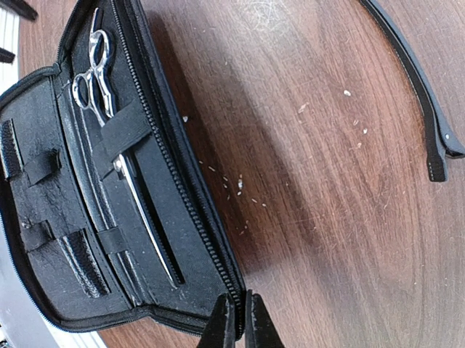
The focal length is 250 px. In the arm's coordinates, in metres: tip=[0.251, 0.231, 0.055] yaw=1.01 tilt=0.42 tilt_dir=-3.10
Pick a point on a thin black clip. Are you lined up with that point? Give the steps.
Thin black clip: at (443, 144)
Going straight down, the gripper lands at: (259, 260)
Error right in the image ≈ 0.096 m
Error up in the image ≈ 0.066 m
Image right, in the arm's axes = (cos(yaw), sin(yaw)) = (cos(1.01), sin(1.01)) = (0.532, 0.847)
Image up, in the arm's axes = (-sin(yaw), cos(yaw)) = (-0.847, 0.532)
Move = error right × image right + error up × image up = 0.096 × (0.532, 0.847) + 0.066 × (-0.847, 0.532) = (-0.005, 0.116) m
New position = tip + move = (0.251, 0.231) + (-0.005, 0.116) = (0.246, 0.347) m
Distance to move = √((-0.005)² + 0.116²) = 0.116 m
Lined up (within 0.02 m)? 0.116 ≥ 0.02, so no
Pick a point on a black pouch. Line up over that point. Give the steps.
Black pouch: at (84, 253)
Going straight down, the gripper lands at: (259, 260)
Error right in the image ≈ -0.129 m
Error up in the image ≈ -0.010 m, after correcting for the viewing angle (in raw pixels, the point is above the landing spot)
Image right, in the arm's axes = (cos(yaw), sin(yaw)) = (cos(1.01), sin(1.01)) = (0.532, 0.847)
Image up, in the arm's axes = (-sin(yaw), cos(yaw)) = (-0.847, 0.532)
Move = error right × image right + error up × image up = -0.129 × (0.532, 0.847) + (-0.010) × (-0.847, 0.532) = (-0.060, -0.115) m
New position = tip + move = (0.251, 0.231) + (-0.060, -0.115) = (0.191, 0.116) m
Distance to move = √((-0.060)² + (-0.115)²) = 0.130 m
Lined up before moving (within 0.02 m)? 0.130 ≥ 0.02, so no
